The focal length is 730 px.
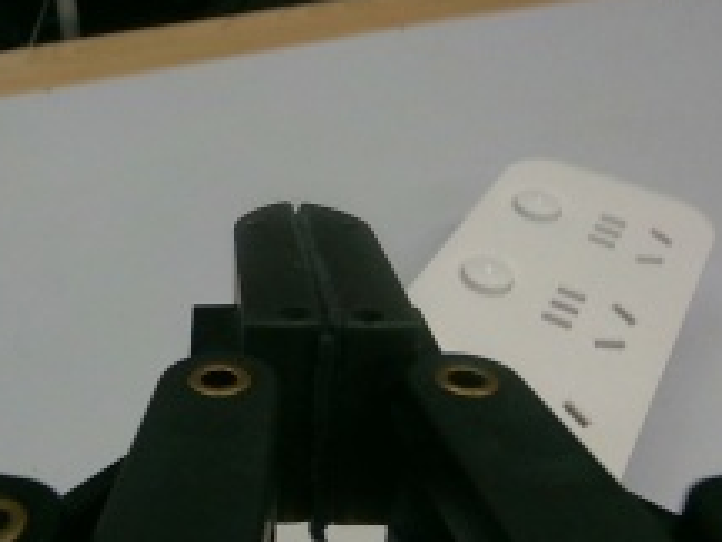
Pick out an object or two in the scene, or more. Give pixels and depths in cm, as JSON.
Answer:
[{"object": "power strip", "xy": [573, 302], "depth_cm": 21.8}]

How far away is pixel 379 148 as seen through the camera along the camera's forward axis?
33.6cm

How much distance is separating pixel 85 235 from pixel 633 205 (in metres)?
0.20

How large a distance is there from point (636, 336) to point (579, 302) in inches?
0.69

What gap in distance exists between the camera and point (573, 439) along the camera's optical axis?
0.07 metres

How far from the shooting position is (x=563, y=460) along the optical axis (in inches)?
2.70

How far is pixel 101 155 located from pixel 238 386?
10.51 inches

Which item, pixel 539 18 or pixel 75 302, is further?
pixel 539 18

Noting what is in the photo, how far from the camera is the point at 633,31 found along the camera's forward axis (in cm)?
45.7

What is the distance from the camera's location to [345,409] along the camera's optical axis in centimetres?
8.5

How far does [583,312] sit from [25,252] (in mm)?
192

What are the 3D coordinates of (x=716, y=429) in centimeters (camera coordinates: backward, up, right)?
(-22.7, -4.7, 10.2)

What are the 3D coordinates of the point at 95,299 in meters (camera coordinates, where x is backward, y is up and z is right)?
(-0.241, -0.010, -0.092)

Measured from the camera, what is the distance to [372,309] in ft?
0.29

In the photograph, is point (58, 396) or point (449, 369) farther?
point (58, 396)

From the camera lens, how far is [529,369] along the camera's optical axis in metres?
0.20

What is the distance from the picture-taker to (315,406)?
0.281ft
